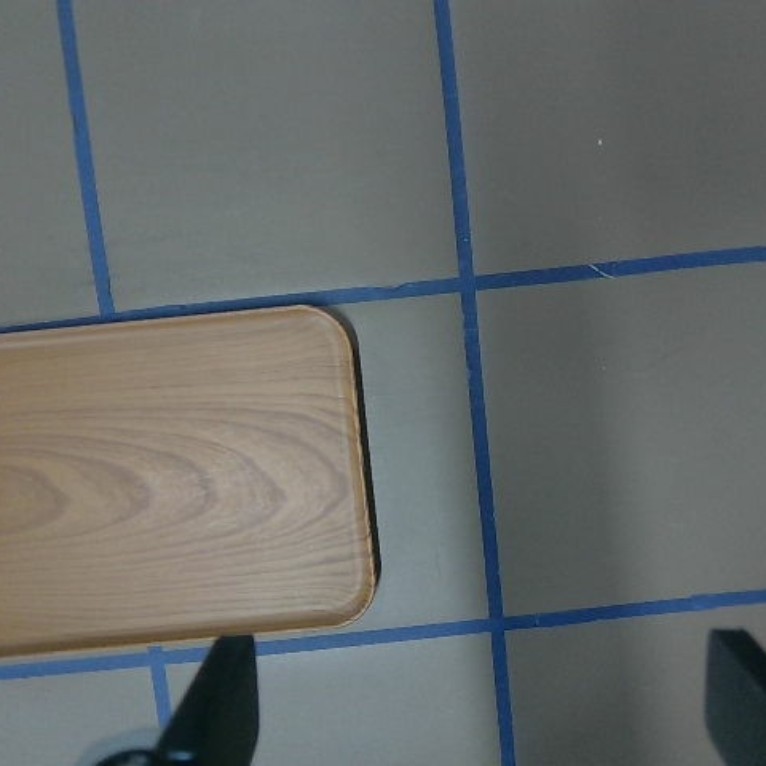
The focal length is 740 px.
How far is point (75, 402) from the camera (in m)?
0.505
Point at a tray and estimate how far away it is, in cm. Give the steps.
Position in the image: (133, 482)
Endpoints: (121, 324), (151, 640)
Size in the image = √((151 - 121)² + (640 - 324)²) = 317 px
True size ≈ 22.4 cm
Distance from the camera = focal length · true size / size in the image = 740 · 22.4 / 317 = 52.3 cm
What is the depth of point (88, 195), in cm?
49.0
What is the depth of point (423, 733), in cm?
53.6
